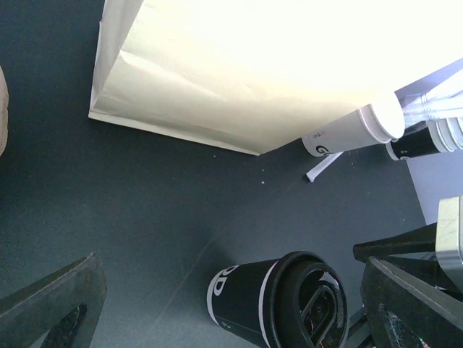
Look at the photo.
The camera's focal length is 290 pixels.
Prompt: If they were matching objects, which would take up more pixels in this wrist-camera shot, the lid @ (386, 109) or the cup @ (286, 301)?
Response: the cup

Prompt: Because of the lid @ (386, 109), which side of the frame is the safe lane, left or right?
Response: left

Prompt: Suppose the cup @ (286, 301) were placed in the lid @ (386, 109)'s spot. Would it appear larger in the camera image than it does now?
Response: no

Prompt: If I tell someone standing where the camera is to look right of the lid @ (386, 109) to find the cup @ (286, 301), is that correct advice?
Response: no

